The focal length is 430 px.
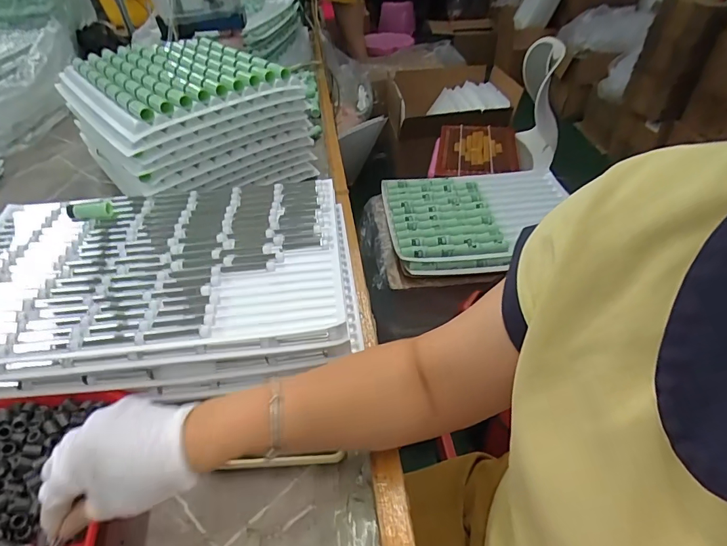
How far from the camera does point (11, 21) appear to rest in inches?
48.44

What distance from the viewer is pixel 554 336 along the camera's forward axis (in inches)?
9.68

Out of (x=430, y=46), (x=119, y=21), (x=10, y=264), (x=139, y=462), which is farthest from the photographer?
(x=430, y=46)

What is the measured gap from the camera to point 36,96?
3.537 feet

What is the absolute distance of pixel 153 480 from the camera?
0.293 meters

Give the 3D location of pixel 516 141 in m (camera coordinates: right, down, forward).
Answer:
(0.520, -0.449, 1.451)

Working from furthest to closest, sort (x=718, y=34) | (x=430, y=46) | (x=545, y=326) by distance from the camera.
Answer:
1. (x=430, y=46)
2. (x=718, y=34)
3. (x=545, y=326)

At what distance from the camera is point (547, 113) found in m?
1.178

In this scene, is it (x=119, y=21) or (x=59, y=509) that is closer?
(x=59, y=509)

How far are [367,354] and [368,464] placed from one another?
0.115m

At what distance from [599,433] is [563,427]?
0.075 ft

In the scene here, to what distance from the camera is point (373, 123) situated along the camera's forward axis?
1.770 metres

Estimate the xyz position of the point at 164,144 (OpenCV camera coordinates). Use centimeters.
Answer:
(-29.6, -19.1, 63.2)

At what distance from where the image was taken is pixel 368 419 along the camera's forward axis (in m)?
0.362

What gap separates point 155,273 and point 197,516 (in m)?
0.274

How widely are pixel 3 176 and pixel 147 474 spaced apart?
96.1cm

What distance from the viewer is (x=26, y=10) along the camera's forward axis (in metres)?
1.229

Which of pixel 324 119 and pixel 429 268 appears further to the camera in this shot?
pixel 324 119

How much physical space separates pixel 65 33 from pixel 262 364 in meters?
1.338

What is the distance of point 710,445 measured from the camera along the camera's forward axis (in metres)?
0.165

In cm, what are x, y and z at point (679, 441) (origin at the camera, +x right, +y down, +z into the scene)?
(13.1, 7.0, 17.6)

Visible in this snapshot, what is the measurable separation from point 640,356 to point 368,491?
0.953 ft

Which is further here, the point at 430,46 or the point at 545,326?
the point at 430,46
